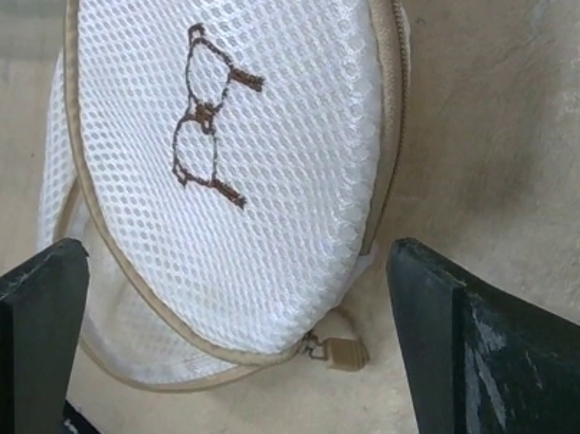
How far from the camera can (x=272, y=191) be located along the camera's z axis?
178 millimetres

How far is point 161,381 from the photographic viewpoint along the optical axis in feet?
0.76

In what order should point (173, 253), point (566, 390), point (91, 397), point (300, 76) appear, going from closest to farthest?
point (566, 390) → point (300, 76) → point (173, 253) → point (91, 397)

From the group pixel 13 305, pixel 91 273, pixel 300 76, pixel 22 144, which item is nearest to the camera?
pixel 13 305

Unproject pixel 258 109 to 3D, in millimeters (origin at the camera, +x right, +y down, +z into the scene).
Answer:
(-9, -30, 174)

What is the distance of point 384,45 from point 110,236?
14.9cm

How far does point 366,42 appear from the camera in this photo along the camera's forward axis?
0.14m

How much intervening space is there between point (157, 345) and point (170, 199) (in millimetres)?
57

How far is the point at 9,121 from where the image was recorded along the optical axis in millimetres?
384

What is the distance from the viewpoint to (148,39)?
0.686ft

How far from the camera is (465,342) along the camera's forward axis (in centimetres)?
10.4

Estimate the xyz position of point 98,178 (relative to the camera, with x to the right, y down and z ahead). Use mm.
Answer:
(-77, -15, 245)

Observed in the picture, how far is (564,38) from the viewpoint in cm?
15.8

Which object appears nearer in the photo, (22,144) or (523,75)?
(523,75)

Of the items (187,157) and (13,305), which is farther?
(187,157)

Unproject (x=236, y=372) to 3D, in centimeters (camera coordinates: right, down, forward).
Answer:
(-1.9, 5.4, 22.1)

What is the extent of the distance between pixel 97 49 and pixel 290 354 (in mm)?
133

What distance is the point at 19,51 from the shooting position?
1.207ft

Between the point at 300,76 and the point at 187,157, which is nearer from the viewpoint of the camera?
the point at 300,76

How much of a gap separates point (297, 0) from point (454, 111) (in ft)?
0.19

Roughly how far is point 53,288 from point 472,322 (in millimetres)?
78

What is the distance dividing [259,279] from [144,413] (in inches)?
6.02

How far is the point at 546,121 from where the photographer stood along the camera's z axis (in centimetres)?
16.3
